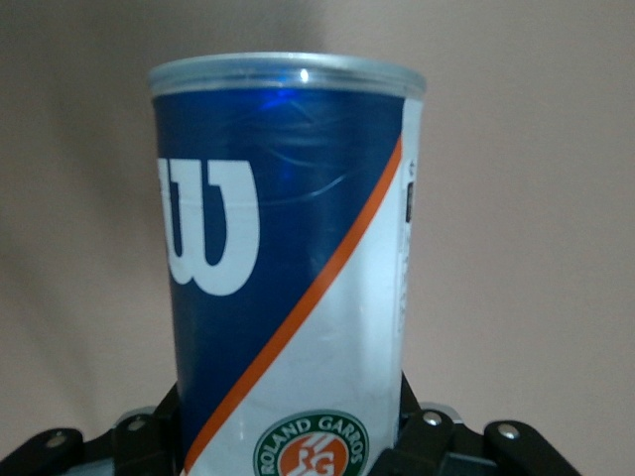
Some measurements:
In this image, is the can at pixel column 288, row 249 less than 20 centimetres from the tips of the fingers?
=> yes
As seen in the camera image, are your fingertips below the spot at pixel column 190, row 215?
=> yes
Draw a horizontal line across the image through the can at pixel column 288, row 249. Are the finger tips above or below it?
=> below
